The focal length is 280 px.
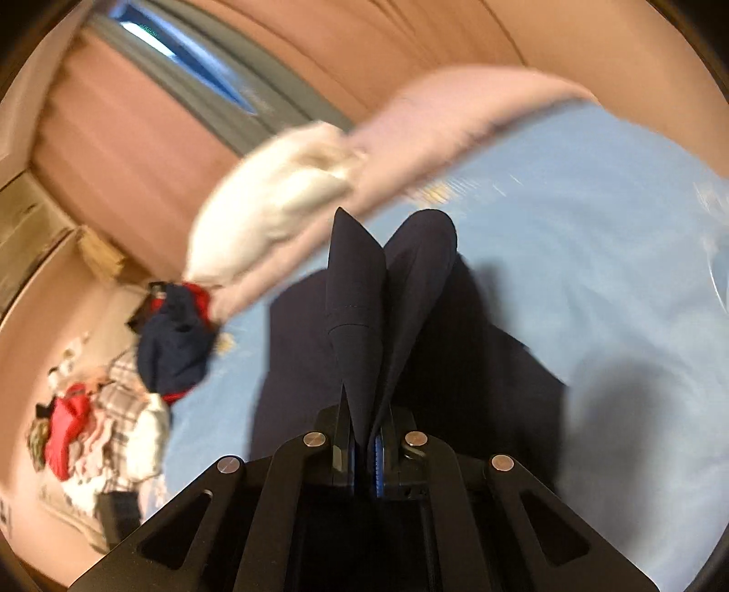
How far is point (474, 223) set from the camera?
296mm

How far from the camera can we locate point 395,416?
9.0 cm

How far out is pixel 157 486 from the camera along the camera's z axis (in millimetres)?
504

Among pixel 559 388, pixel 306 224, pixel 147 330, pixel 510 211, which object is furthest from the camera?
pixel 147 330

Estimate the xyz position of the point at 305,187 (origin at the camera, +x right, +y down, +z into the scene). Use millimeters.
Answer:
(-95, -202, 431)

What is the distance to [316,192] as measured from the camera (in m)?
0.436

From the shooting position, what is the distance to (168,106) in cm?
69.0

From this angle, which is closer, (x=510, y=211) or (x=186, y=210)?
(x=510, y=211)

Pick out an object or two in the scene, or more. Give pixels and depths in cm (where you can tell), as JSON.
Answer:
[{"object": "white fluffy blanket", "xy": [273, 213], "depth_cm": 47.2}, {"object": "sheet", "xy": [592, 218], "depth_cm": 18.9}, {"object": "navy garment", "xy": [377, 296]}]

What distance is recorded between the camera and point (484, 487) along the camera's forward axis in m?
0.061

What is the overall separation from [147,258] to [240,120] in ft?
2.885

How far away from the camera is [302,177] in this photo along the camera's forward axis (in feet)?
1.411

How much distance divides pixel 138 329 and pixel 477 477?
1.379 meters

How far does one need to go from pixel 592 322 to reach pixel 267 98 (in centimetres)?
111.7

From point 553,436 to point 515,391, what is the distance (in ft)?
0.141

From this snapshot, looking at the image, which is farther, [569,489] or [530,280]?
[530,280]

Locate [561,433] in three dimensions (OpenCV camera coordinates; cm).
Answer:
(12.7, 7.9, 13.5)

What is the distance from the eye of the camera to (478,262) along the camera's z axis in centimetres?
26.5
